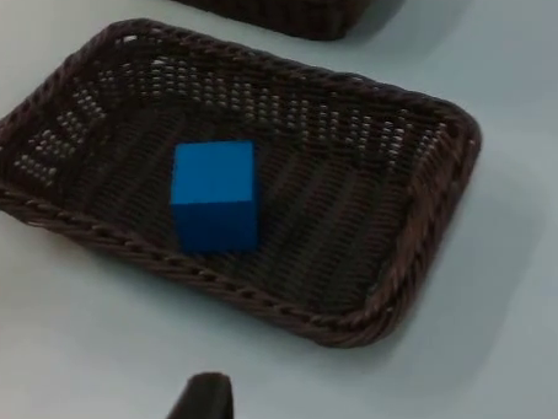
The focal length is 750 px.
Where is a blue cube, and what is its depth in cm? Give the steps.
Pixel: (214, 197)
Edges: (211, 141), (217, 251)
Span in the image = sqrt((217 - 211)^2 + (251 - 141)^2) = 110 px
Real span ≈ 7.0 cm
Depth = focal length * real span / span in the image = 750 * 7.0 / 110 = 47.7 cm
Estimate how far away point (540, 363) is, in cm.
43.2
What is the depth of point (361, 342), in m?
0.39
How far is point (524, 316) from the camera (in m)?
0.45
